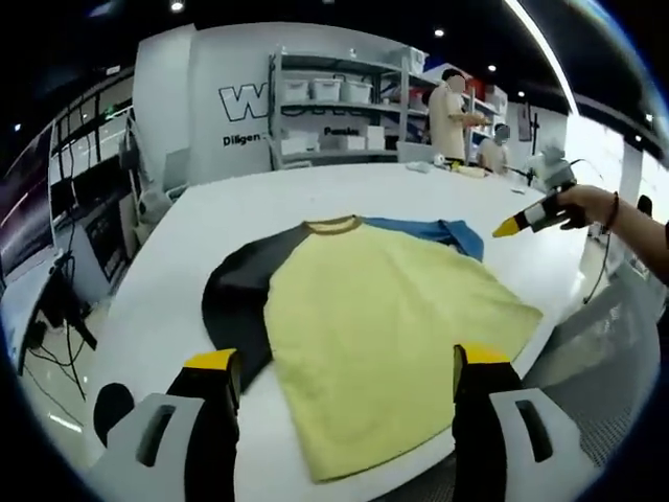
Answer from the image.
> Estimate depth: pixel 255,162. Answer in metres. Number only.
2.382
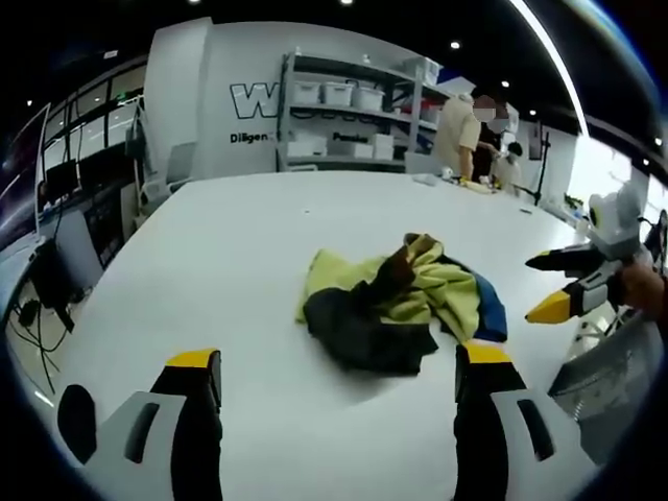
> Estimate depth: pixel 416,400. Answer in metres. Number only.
0.164
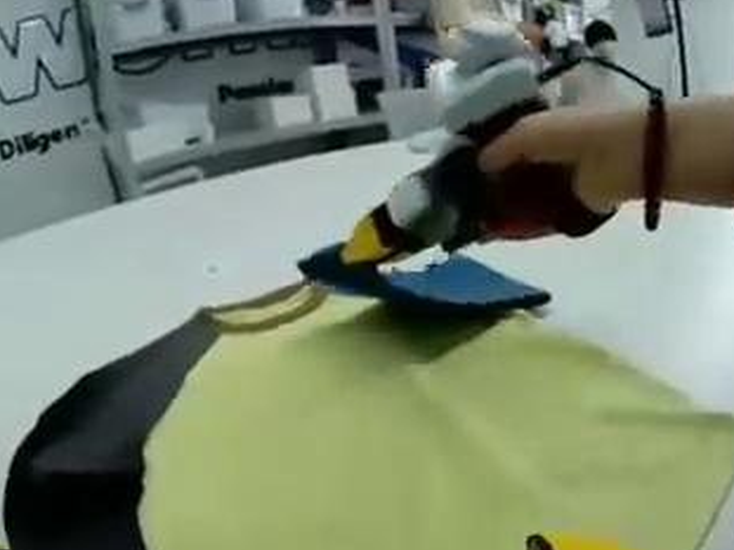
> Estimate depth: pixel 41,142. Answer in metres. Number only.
2.142
